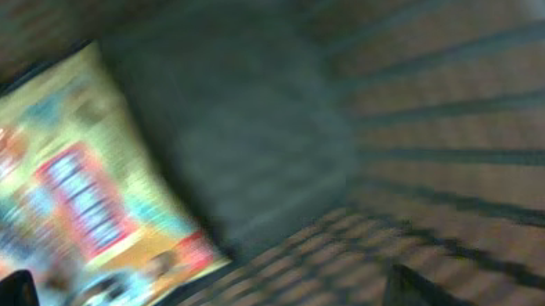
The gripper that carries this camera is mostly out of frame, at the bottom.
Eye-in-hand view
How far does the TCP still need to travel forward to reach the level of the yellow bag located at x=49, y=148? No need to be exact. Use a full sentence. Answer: Measured along the approach axis, the fingertips are short of the yellow bag located at x=49, y=148 by 0.24 m.
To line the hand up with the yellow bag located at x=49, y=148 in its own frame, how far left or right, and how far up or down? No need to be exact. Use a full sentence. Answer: The in-plane displacement from the gripper axis to the yellow bag located at x=49, y=148 amounts to 0.13 m left and 0.09 m down.
